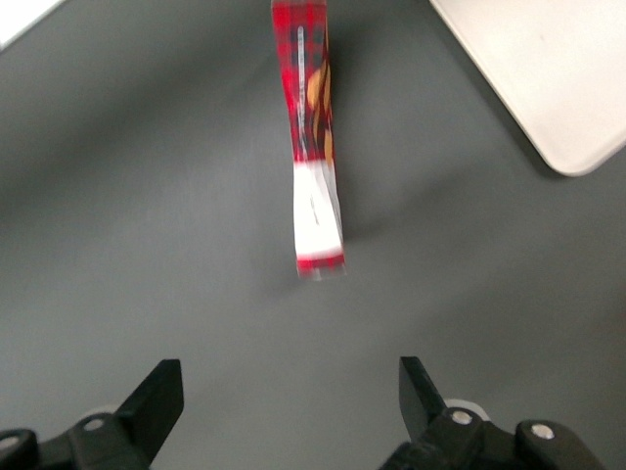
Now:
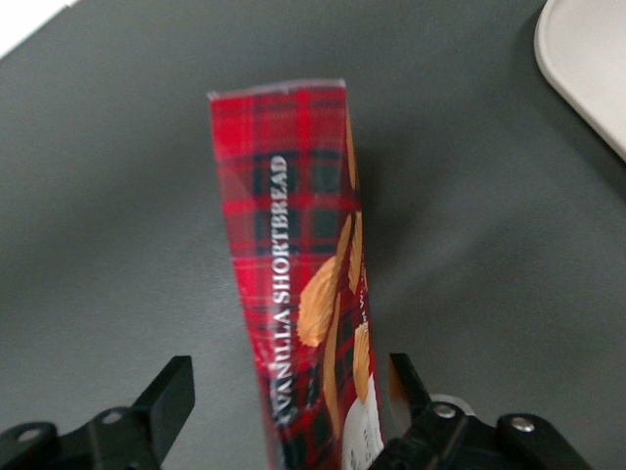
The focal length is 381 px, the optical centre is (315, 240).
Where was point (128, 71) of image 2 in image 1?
out of view
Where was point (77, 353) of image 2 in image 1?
[168, 158]
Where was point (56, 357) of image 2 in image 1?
[155, 160]
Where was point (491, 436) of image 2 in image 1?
on the gripper
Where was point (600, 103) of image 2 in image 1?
[456, 19]
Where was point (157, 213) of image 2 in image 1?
[213, 75]
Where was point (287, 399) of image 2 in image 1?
[302, 121]
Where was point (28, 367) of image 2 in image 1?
[139, 166]
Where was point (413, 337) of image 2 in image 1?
[355, 147]
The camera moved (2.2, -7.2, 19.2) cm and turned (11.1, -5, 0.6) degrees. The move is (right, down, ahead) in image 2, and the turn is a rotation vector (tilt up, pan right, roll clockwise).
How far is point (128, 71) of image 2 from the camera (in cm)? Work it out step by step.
In image 1: out of view, so can't triangulate
Depth ≈ 21.5 cm
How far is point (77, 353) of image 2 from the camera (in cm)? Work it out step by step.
In image 1: (168, 158)
Lens distortion: small
With the camera's turn undone = (168, 158) rotated by (-11.1, 5, -0.6) degrees = (207, 236)
Parallax in x = 207 - 77 = 130 px
Pixels from centre = 207 - 315 = -108 px
Depth = (focal length × move right - pixels from centre × move ahead) / parallax = (381 × 2.2 - (-108) × 19.2) / 130 = (838.2 - (-2073.6)) / 130 = 2911.8 / 130 = 22.4 cm
